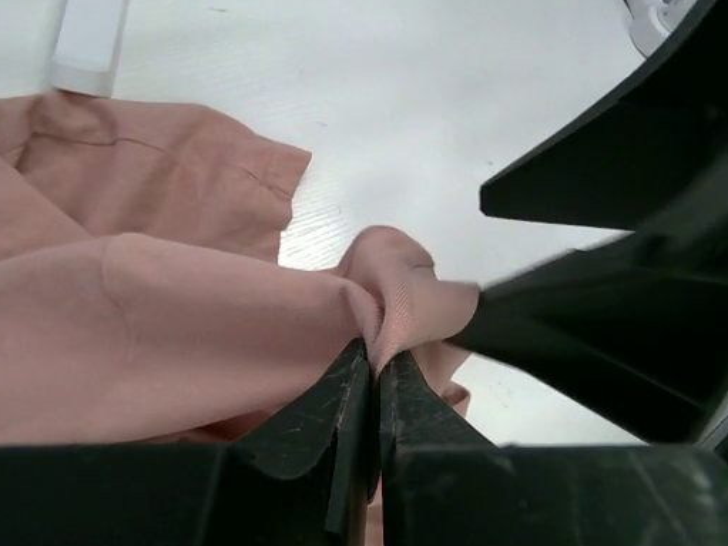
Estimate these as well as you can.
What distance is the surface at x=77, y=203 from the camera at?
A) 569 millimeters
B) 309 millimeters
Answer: B
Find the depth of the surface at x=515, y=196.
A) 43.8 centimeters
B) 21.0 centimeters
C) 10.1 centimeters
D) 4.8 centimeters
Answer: B
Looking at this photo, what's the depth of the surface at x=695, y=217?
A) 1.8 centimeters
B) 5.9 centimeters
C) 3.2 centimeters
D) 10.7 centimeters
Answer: D
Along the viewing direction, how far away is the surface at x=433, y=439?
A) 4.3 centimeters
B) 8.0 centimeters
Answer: B
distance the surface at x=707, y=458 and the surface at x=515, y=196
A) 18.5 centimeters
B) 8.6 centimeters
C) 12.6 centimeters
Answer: A
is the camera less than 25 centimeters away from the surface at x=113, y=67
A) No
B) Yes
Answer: A
